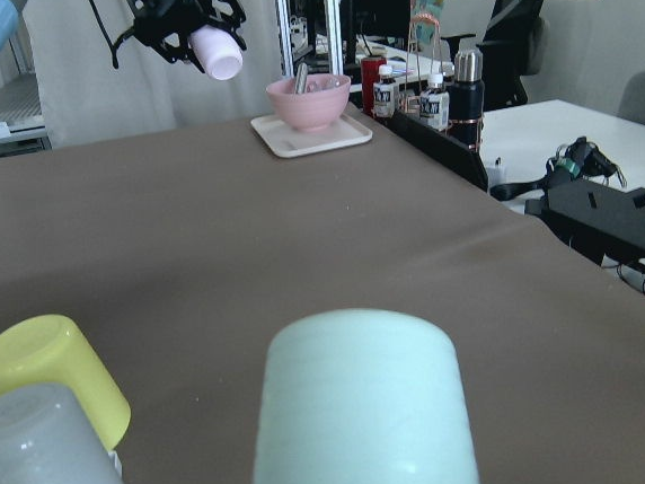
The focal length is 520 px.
For this image, is the camera closer to point (109, 319) or not, when compared with point (126, 232)?
1: Yes
2: No
Answer:
1
Point (215, 216) — depth?
1: 2640 mm
2: 837 mm
3: 1486 mm
Answer:
2
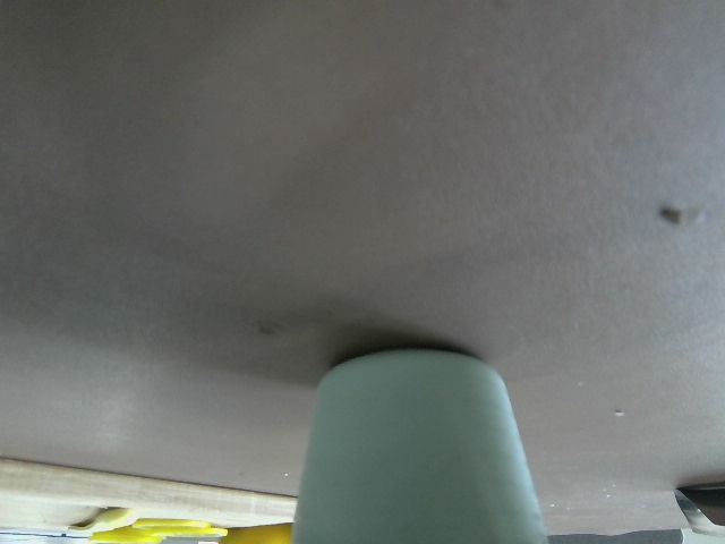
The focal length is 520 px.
For this image, is the camera closer to point (404, 363) or not, when compared with point (224, 425)?
1: No
2: Yes
Answer:
2
Point (613, 493) — depth?
1: 399 mm
2: 633 mm
3: 251 mm
4: 1005 mm
Answer:
1
